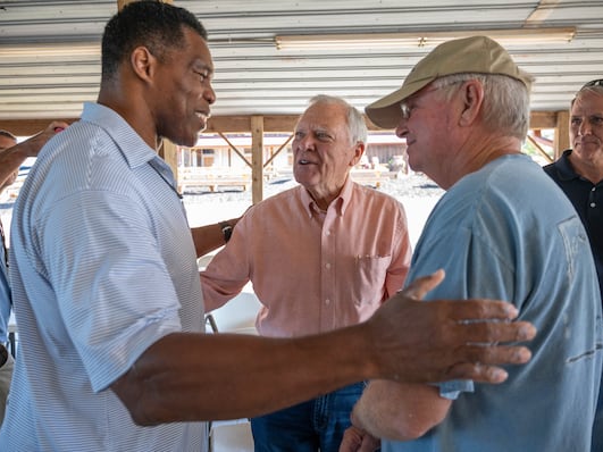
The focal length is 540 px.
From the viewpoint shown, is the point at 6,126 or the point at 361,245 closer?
the point at 361,245

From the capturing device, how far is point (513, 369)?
1.09 metres

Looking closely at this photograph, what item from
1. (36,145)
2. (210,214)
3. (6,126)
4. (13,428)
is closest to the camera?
(13,428)

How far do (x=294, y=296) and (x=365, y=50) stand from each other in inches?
170

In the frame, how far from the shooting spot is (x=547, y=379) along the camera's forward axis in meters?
1.10

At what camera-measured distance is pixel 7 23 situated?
5170mm

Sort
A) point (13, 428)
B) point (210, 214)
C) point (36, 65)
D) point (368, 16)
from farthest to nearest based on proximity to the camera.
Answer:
point (210, 214), point (36, 65), point (368, 16), point (13, 428)

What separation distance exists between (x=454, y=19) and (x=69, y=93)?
16.3 feet

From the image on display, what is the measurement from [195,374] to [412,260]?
556mm

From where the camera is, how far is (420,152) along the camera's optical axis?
1404 millimetres

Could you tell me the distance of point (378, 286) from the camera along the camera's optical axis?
2392 millimetres

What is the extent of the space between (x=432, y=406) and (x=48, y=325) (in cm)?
77

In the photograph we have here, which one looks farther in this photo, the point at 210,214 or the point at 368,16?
the point at 210,214

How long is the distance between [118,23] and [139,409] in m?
0.95

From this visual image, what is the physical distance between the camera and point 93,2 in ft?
15.8

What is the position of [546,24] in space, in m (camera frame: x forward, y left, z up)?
(5.46, -2.45, 2.01)

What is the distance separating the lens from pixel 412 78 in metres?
1.37

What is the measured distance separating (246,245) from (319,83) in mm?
4868

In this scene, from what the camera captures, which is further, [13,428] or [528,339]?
[13,428]

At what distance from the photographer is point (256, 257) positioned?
8.03 ft

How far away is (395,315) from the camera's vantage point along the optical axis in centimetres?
83

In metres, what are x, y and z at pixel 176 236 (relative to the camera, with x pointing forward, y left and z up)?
(1.28, 0.30, -0.03)

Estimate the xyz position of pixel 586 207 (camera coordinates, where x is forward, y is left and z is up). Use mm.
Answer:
(2771, -1441, 95)
